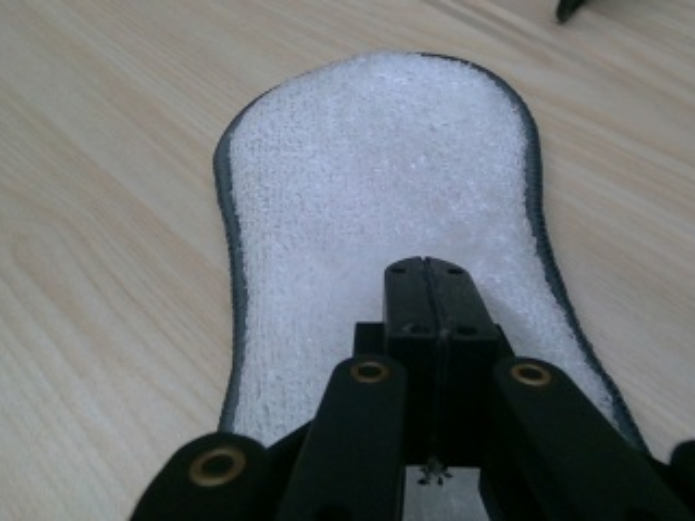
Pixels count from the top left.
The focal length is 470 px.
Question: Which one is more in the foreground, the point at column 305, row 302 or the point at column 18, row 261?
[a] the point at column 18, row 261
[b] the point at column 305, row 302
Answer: b

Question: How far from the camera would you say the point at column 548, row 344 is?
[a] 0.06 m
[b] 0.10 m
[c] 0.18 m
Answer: b

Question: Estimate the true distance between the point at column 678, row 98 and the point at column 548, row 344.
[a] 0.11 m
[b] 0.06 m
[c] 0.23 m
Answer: a

